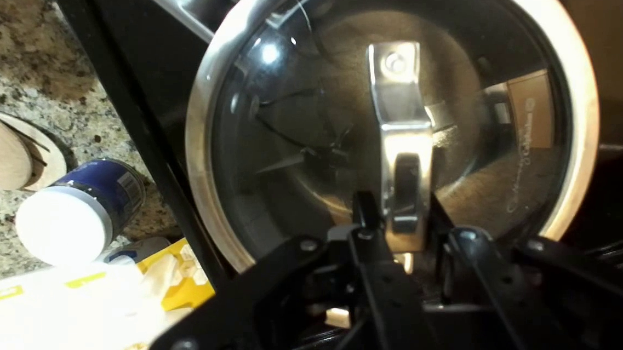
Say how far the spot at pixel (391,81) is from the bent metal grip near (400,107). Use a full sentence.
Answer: The actual distance between the spot at pixel (391,81) and the bent metal grip near (400,107) is close to 0.6 inches.
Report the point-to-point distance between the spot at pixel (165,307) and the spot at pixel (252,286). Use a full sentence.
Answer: Between the spot at pixel (165,307) and the spot at pixel (252,286), the distance is 11.8 inches.
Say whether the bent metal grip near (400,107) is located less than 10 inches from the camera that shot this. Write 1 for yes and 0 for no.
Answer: 1
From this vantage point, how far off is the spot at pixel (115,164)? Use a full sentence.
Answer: The spot at pixel (115,164) has a depth from the camera of 14.4 inches.
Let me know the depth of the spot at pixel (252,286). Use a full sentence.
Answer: The spot at pixel (252,286) lies at roughly 4.0 inches from the camera.
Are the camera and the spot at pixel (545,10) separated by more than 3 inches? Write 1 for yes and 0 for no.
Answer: 1
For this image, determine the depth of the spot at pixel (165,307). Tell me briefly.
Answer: The depth of the spot at pixel (165,307) is 14.3 inches.
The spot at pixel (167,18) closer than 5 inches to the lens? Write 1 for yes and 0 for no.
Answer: 0
